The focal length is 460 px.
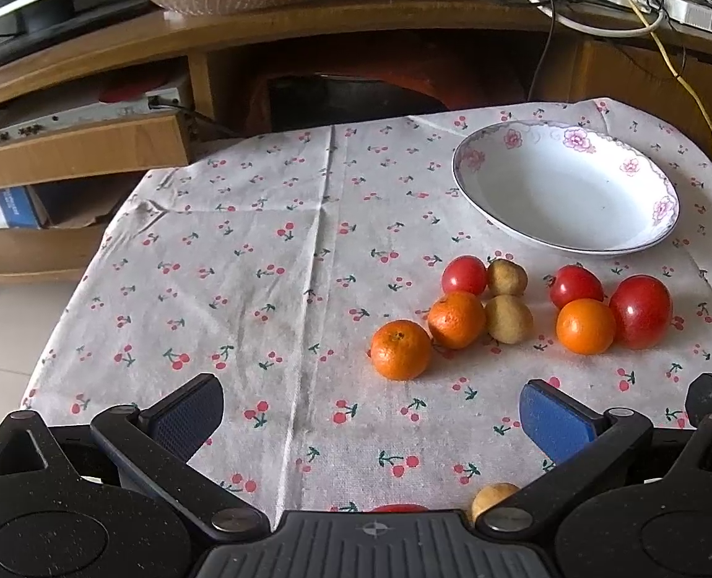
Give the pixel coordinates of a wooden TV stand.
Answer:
[313,26]

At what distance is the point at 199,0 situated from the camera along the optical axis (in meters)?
0.323

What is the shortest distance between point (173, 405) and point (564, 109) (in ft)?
1.464

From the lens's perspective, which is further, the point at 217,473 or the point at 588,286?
the point at 588,286

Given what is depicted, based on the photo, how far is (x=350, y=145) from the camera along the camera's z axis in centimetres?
42.3

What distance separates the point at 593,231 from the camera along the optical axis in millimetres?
305

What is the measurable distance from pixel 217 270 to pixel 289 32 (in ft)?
0.780

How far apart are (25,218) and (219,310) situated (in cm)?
55.7

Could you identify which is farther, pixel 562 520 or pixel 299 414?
pixel 299 414

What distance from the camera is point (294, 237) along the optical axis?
1.083 ft

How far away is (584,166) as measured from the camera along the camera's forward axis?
0.357 metres

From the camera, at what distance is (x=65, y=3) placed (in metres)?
0.568

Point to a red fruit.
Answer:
(398, 508)

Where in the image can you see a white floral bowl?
[565, 190]

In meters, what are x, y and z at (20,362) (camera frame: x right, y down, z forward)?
(-0.519, 0.118, 0.572)

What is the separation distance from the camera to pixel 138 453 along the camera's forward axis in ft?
0.255

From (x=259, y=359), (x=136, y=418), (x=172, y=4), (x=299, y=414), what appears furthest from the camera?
(x=172, y=4)

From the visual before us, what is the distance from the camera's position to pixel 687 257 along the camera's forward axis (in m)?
0.284

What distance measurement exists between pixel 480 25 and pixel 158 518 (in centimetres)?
45.4

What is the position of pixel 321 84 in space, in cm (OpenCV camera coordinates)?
(-4.0, -22.8, 48.2)
